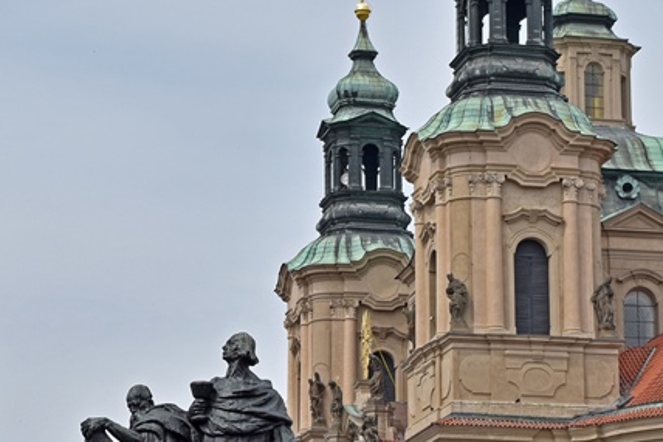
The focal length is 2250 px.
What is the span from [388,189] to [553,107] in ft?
61.3

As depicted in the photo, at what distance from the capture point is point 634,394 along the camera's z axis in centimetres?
5918

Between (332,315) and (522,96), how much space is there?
16.9 meters

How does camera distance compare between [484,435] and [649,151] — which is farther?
[649,151]

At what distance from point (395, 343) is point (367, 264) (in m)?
2.84

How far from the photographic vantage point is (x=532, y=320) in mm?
59896

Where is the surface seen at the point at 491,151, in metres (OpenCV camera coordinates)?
(4.27, -1.85, 59.98)

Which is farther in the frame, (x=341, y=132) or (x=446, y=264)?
(x=341, y=132)

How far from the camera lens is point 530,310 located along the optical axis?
5991 centimetres

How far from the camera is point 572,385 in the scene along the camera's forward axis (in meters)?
59.0

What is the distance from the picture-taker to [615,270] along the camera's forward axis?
225ft

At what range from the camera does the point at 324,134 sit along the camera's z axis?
80.2 metres

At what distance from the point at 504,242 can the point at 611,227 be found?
32.6ft

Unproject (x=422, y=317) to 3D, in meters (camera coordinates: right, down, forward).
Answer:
(2.52, 2.67, 62.53)

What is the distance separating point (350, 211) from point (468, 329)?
792 inches

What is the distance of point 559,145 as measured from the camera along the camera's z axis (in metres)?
60.3

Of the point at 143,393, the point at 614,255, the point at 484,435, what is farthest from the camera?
the point at 614,255

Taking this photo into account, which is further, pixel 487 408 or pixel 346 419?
pixel 346 419

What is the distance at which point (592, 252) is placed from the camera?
60192mm

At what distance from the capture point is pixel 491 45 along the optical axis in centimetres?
6264

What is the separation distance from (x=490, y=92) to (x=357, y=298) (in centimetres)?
1616

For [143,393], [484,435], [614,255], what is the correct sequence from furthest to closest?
[614,255]
[484,435]
[143,393]

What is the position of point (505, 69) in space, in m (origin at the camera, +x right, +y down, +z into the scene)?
(4.80, -4.17, 62.14)
